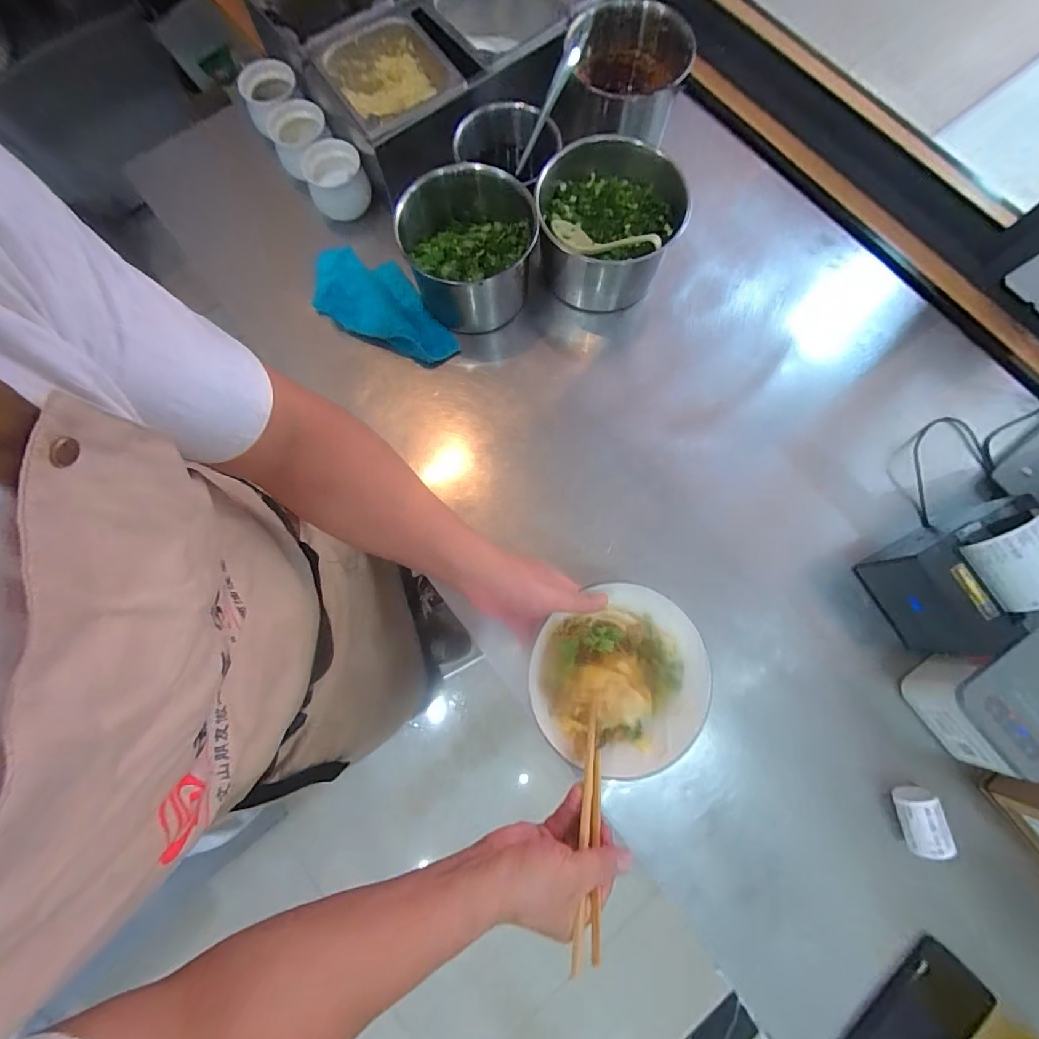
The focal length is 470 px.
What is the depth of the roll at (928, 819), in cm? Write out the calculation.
Opposite edges: (910, 785), (937, 862)
Physical span ≈ 8.9 cm
Span in pixels = √((937 - 910)² + (862 - 785)²) = 82 px
Distance = focal length · physical span / span in pixels = 470 · 8.9 / 82 = 51.0 cm
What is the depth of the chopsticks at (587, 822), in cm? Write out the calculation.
Opposite edges: (594, 702), (579, 970)
Physical span ≈ 24.3 cm
Span in pixels = √((594 - 579)² + (970 - 702)²) = 268 px
Distance = focal length · physical span / span in pixels = 470 · 24.3 / 268 = 42.6 cm
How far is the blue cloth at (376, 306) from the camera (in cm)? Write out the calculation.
Opposite edges: (314, 284), (459, 346)
Physical span ≈ 22.6 cm
Span in pixels = √((459 - 314)² + (346 - 284)²) = 158 px
Distance = focal length · physical span / span in pixels = 470 · 22.6 / 158 = 67.2 cm
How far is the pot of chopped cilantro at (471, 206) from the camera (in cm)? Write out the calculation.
Opposite edges: (466, 162), (466, 335)
Physical span ≈ 23.6 cm
Span in pixels = 335 - 162 = 173 px
Distance = focal length · physical span / span in pixels = 470 · 23.6 / 173 = 64.1 cm
